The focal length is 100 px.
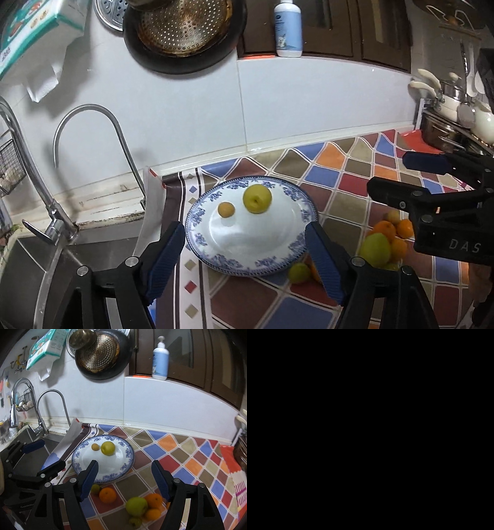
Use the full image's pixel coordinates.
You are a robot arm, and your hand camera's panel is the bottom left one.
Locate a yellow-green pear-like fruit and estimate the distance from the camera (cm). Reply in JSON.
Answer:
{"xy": [108, 448], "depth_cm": 30.1}

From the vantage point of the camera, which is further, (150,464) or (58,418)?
(58,418)

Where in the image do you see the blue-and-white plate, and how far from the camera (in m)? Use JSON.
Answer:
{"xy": [128, 452], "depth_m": 0.329}

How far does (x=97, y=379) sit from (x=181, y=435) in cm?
41.6

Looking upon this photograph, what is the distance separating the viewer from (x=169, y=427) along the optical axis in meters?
0.386

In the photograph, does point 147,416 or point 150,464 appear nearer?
point 150,464

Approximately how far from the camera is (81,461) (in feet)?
0.957

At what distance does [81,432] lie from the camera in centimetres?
43.2

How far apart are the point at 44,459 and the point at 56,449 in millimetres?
105

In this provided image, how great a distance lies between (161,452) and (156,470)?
271 millimetres

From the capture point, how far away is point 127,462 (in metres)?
0.293

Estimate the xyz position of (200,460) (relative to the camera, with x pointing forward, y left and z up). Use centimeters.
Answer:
(29.7, -31.9, -10.4)

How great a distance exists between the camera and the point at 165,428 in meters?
0.387

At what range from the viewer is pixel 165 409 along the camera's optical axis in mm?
347

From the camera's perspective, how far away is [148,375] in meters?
0.337

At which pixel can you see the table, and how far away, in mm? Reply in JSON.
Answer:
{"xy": [177, 452], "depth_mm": 340}

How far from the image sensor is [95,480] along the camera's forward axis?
0.235m

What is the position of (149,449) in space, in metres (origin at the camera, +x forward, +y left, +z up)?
(0.355, -0.094, -0.056)

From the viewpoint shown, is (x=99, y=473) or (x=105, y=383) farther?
(x=105, y=383)

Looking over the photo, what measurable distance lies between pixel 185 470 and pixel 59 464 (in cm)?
35.7
